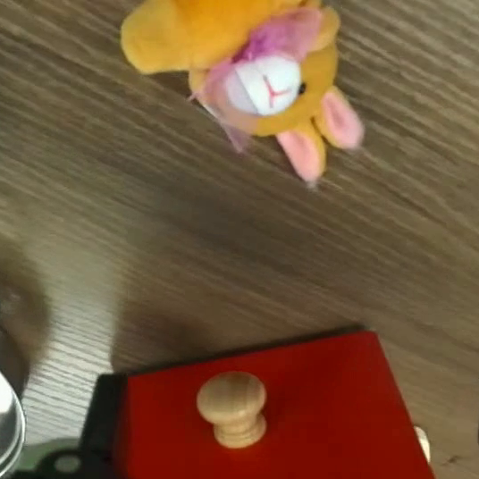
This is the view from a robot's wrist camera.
**Question:** Looking at the round wooden knob, how wide is it?
Options: 0.011 m | 0.021 m | 0.006 m
**Answer:** 0.021 m

**Question:** Distance of the plush toy from the lens?
Options: 0.053 m | 0.329 m | 0.098 m | 0.179 m
**Answer:** 0.179 m

**Question:** Give me the depth of the round wooden knob.
Options: 0.389 m | 0.680 m | 1.189 m | 0.223 m
**Answer:** 0.223 m

